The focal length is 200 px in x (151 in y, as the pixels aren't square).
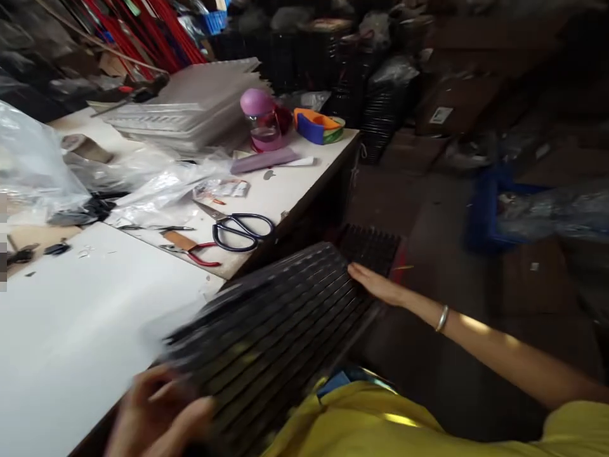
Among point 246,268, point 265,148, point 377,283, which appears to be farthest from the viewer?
point 265,148

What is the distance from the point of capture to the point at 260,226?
0.35 m

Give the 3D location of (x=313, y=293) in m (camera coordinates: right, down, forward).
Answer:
(0.014, 0.137, 0.317)

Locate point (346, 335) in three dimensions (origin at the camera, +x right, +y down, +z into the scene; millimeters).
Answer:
(67, 229, 321)

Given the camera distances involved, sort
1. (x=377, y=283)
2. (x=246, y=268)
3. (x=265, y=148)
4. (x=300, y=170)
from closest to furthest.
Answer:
1. (x=246, y=268)
2. (x=377, y=283)
3. (x=300, y=170)
4. (x=265, y=148)

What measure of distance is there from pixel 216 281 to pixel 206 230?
128 millimetres

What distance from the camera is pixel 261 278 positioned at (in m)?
0.28

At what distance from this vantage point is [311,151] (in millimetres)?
484

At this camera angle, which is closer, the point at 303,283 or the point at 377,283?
the point at 303,283

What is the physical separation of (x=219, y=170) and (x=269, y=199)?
15.0cm

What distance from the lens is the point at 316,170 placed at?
0.44m

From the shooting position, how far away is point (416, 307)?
1.084 ft

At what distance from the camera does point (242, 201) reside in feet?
1.29

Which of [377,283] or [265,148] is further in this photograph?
[265,148]

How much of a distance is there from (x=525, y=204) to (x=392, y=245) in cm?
102.0

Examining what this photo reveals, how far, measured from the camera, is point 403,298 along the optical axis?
33.4 centimetres

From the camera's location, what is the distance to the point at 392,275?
0.58 m

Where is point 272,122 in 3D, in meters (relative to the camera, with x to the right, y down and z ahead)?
(-0.077, -0.329, 0.458)

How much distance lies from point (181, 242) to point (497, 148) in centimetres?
192.8

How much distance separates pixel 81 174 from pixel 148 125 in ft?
0.69

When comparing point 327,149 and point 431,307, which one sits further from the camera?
point 327,149

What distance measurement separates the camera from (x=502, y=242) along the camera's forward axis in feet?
3.07

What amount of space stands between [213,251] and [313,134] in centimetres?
42.8
